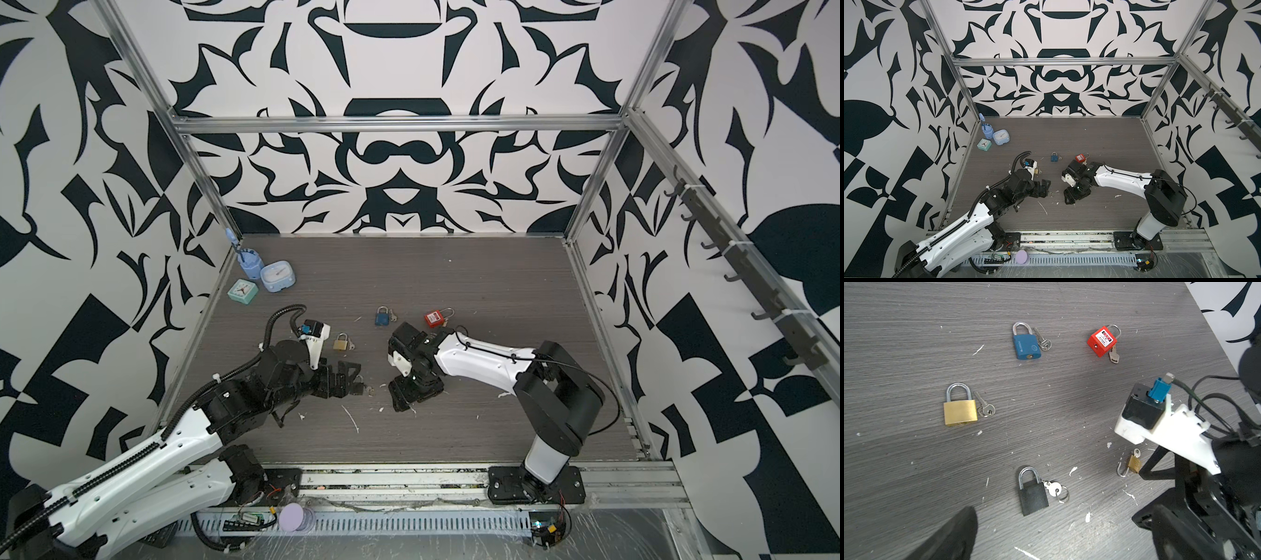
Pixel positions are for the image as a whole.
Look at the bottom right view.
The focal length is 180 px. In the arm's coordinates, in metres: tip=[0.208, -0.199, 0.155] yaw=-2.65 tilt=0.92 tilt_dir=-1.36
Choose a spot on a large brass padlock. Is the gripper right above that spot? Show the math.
Large brass padlock: pixel (960, 408)
Going straight down, the gripper lands at: (1020, 507)
Error right in the picture ≈ -0.082 m
Error up in the picture ≈ 0.105 m
Picture right, in the arm's axes = (cos(yaw), sin(yaw)) = (cos(-2.65), sin(-2.65)) = (-0.882, -0.472)
Picture up, in the arm's axes = (-sin(yaw), cos(yaw)) = (0.472, -0.882)
Move = error right × picture right + error up × picture up = -0.082 × (-0.882, -0.472) + 0.105 × (0.472, -0.882) = (0.122, -0.054) m
Target = tip + move = (0.208, -0.199) + (0.122, -0.054) = (0.330, -0.253) m
Length of the move = √(0.122² + (-0.054)²) = 0.133 m
Lined up (within 0.02 m)? 0.133 ≥ 0.02, so no
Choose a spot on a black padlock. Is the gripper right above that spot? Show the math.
Black padlock: pixel (1033, 498)
Going straight down, the gripper lands at: (1020, 507)
Error right in the picture ≈ 0.013 m
Error up in the picture ≈ 0.010 m
Picture right, in the arm's axes = (cos(yaw), sin(yaw)) = (cos(-2.65), sin(-2.65)) = (-0.882, -0.472)
Picture up, in the arm's axes = (-sin(yaw), cos(yaw)) = (0.472, -0.882)
Move = error right × picture right + error up × picture up = 0.013 × (-0.882, -0.472) + 0.010 × (0.472, -0.882) = (-0.007, -0.015) m
Target = tip + move = (0.208, -0.199) + (-0.007, -0.015) = (0.201, -0.214) m
Length of the move = √((-0.007)² + (-0.015)²) = 0.017 m
Lined up (within 0.02 m)? 0.017 < 0.02, so yes
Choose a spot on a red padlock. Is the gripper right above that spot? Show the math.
Red padlock: pixel (1102, 340)
Going straight down, the gripper lands at: (1020, 507)
Error right in the picture ≈ 0.125 m
Error up in the picture ≈ 0.261 m
Picture right, in the arm's axes = (cos(yaw), sin(yaw)) = (cos(-2.65), sin(-2.65)) = (-0.882, -0.472)
Picture up, in the arm's axes = (-sin(yaw), cos(yaw)) = (0.472, -0.882)
Move = error right × picture right + error up × picture up = 0.125 × (-0.882, -0.472) + 0.261 × (0.472, -0.882) = (0.013, -0.289) m
Target = tip + move = (0.208, -0.199) + (0.013, -0.289) = (0.221, -0.488) m
Length of the move = √(0.013² + (-0.289)²) = 0.289 m
Lined up (within 0.02 m)? 0.289 ≥ 0.02, so no
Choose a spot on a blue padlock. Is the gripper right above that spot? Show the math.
Blue padlock: pixel (1026, 345)
Going straight down, the gripper lands at: (1020, 507)
Error right in the picture ≈ -0.011 m (measured parallel to the ground, though from here the point appears right of the landing spot)
Error up in the picture ≈ 0.215 m
Picture right, in the arm's axes = (cos(yaw), sin(yaw)) = (cos(-2.65), sin(-2.65)) = (-0.882, -0.472)
Picture up, in the arm's axes = (-sin(yaw), cos(yaw)) = (0.472, -0.882)
Move = error right × picture right + error up × picture up = -0.011 × (-0.882, -0.472) + 0.215 × (0.472, -0.882) = (0.111, -0.184) m
Target = tip + move = (0.208, -0.199) + (0.111, -0.184) = (0.319, -0.383) m
Length of the move = √(0.111² + (-0.184)²) = 0.215 m
Lined up (within 0.02 m)? 0.215 ≥ 0.02, so no
